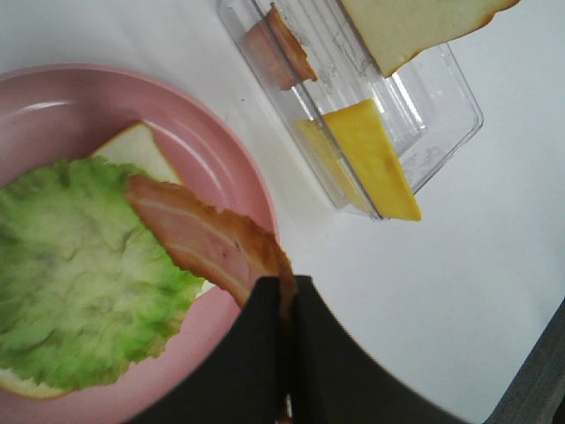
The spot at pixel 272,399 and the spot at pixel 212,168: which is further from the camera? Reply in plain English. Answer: The spot at pixel 212,168 is more distant.
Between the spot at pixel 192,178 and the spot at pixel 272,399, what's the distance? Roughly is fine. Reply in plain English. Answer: Somewhere around 0.22 meters.
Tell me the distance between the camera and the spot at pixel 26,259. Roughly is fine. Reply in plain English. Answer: Estimated at 0.21 meters.
